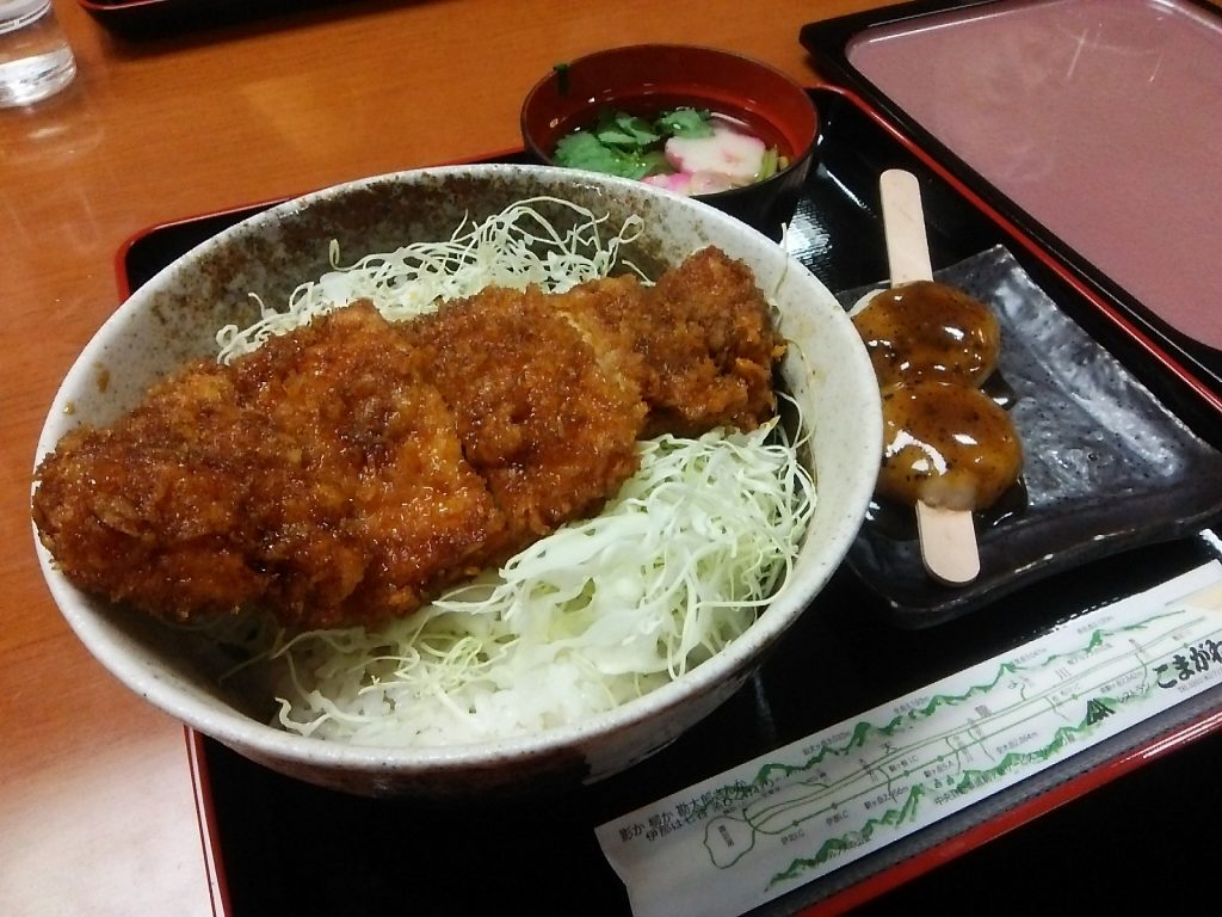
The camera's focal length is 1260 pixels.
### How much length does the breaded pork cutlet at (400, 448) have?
Best guess, 14.6 centimeters.

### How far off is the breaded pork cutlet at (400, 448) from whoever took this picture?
Maybe 24.3 centimeters.

